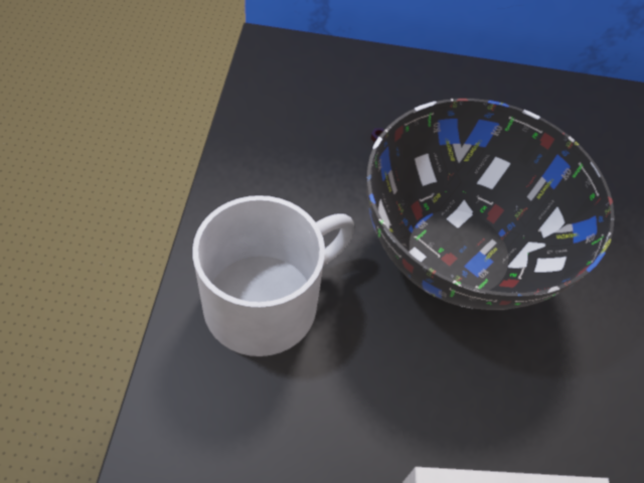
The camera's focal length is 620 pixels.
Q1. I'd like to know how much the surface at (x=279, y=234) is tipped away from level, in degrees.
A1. 90 deg

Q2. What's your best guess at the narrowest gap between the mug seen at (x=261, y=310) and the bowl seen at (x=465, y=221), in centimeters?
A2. 1.3 cm

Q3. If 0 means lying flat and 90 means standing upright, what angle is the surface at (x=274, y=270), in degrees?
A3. 0 deg

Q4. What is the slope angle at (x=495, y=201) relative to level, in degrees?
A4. 50 deg

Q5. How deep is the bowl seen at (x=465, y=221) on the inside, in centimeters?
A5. 8.3 cm

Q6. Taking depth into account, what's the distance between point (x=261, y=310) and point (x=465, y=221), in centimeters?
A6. 21.2 cm

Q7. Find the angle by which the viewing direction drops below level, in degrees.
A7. 56 deg

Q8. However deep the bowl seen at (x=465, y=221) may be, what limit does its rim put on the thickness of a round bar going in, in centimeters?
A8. 16.6 cm

